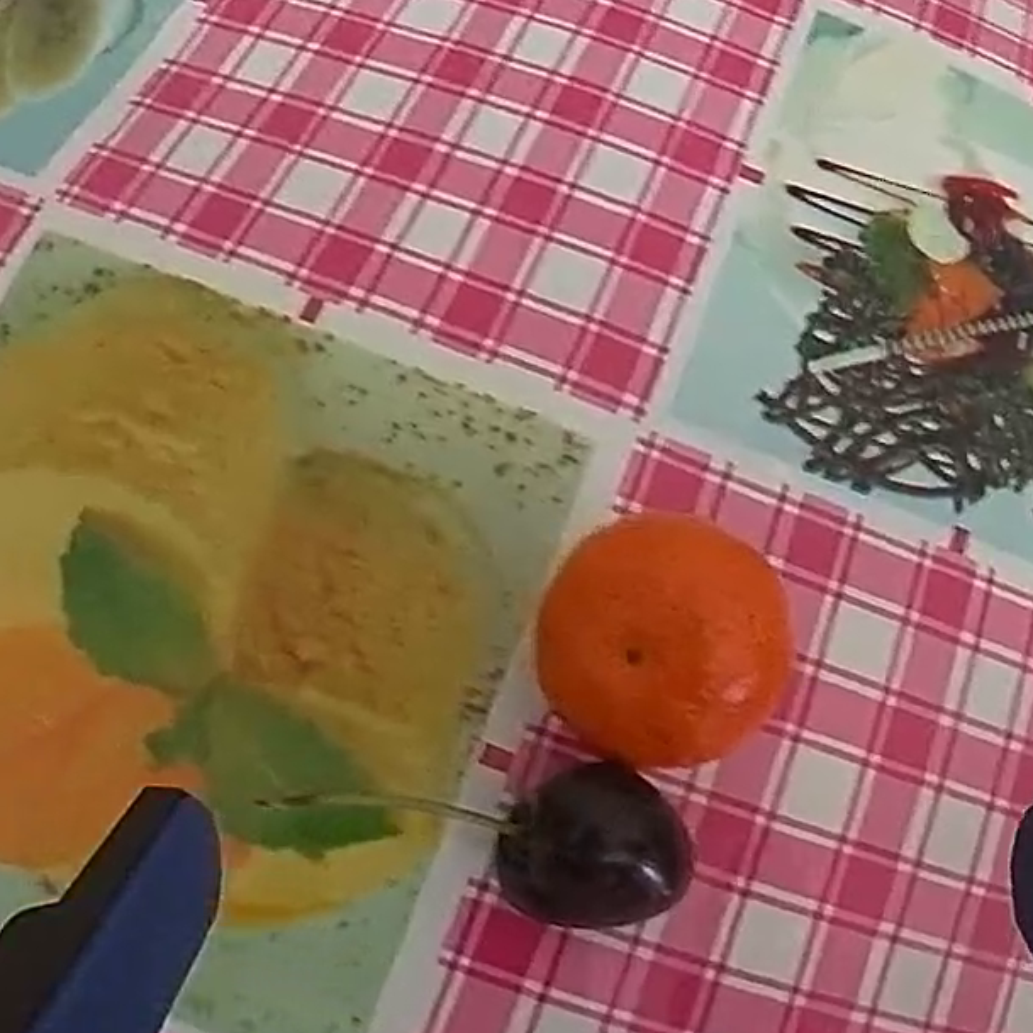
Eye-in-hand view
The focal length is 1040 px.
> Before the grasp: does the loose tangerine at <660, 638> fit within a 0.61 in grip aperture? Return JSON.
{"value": false}
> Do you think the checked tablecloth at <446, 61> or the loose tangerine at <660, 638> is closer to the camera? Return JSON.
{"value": "loose tangerine"}
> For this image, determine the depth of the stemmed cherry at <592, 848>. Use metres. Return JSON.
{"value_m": 0.136}
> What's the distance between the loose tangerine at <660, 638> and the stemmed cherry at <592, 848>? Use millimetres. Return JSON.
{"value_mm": 30}
